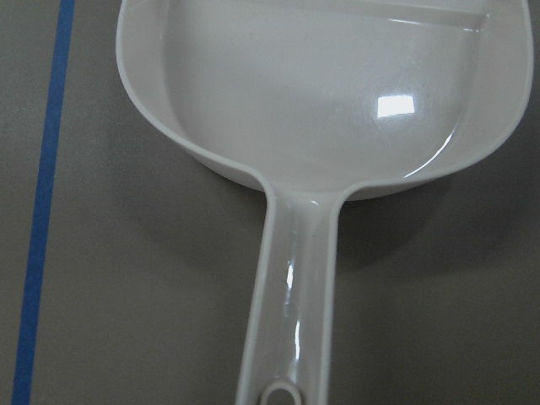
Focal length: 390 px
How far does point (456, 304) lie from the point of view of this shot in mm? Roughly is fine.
219 millimeters
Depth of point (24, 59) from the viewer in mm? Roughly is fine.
262 millimeters
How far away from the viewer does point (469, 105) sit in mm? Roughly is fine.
243 millimeters
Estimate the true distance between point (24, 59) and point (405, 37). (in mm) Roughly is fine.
254 millimeters
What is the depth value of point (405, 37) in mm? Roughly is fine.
259 millimeters
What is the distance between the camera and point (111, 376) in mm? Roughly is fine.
214 millimeters
